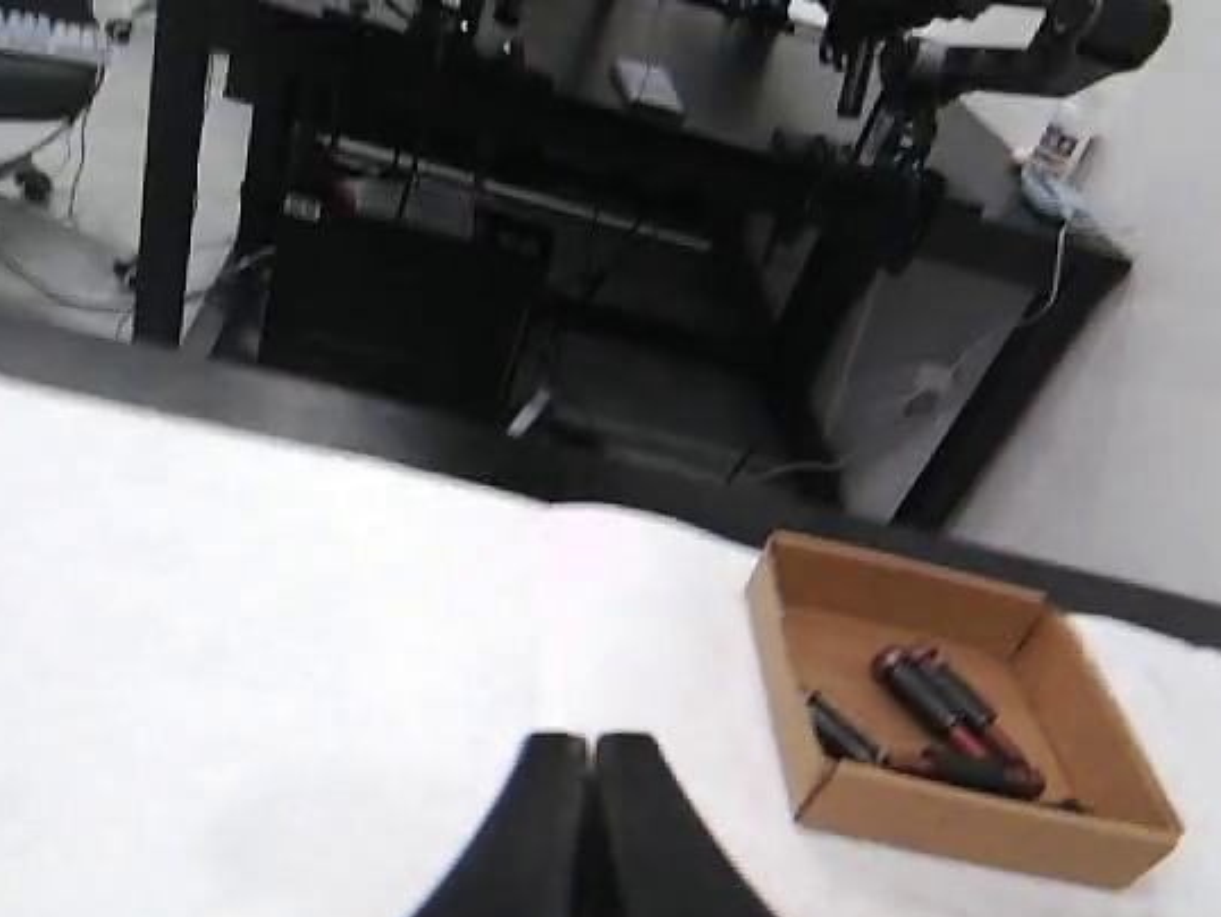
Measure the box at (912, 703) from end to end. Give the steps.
Physical span ≈ 17.0 cm
Edges: (763, 671), (1142, 753)
Apparent span = √((1142 − 763)² + (753 − 671)²) = 388 px
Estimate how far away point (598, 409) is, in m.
2.142
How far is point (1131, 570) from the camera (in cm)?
127.9
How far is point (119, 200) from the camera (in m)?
2.349
